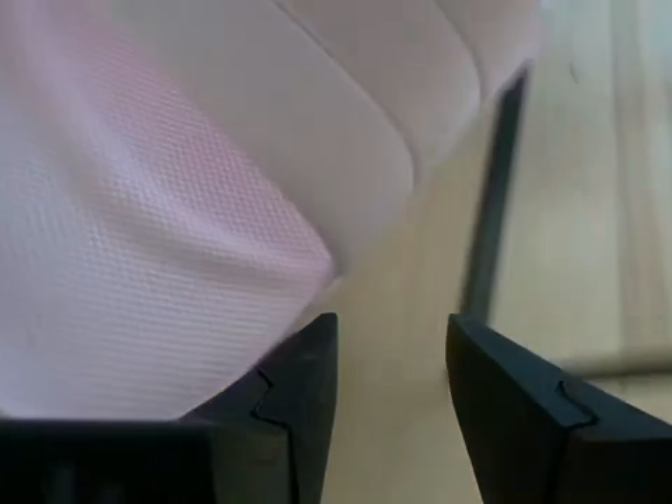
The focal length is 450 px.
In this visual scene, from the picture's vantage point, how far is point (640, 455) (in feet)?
0.154

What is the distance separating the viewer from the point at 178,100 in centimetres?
11.4

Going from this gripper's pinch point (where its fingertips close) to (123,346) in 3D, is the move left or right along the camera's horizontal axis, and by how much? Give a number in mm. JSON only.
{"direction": "left", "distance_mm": 57}

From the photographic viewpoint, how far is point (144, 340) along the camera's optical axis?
0.099m

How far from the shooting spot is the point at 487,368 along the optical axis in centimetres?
8.0

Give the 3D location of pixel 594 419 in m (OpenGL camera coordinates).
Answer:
(0.035, -0.022, -0.060)

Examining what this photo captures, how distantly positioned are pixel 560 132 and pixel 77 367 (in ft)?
0.637

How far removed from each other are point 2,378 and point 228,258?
5.0 cm

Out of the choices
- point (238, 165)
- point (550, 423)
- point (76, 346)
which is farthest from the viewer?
point (238, 165)

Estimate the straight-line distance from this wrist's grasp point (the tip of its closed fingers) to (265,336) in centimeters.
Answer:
2.9

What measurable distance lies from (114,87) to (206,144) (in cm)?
2.5

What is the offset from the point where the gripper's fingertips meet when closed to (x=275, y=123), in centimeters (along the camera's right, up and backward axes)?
(-2.7, 5.4, -1.0)

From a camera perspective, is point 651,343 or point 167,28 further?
point 651,343

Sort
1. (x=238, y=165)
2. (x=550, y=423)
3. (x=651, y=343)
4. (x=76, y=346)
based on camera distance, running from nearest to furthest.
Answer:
(x=550, y=423) < (x=76, y=346) < (x=238, y=165) < (x=651, y=343)

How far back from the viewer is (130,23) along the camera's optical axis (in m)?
0.114

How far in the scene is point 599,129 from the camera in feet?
0.683

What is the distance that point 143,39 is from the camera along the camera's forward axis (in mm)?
114

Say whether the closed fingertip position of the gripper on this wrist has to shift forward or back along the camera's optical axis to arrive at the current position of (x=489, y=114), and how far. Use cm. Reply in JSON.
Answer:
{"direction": "forward", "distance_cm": 6.4}

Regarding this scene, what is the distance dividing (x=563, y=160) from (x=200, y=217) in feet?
0.500

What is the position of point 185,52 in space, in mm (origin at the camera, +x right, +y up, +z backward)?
(-38, 51, -116)

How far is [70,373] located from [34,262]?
24 millimetres

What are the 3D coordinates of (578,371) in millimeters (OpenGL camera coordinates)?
(84, -41, -154)

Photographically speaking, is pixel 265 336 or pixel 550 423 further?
pixel 265 336

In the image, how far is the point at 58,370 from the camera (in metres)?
0.092

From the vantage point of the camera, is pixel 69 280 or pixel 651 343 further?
pixel 651 343

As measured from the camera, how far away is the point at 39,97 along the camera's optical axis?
10.0 cm

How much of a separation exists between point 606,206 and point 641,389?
76mm
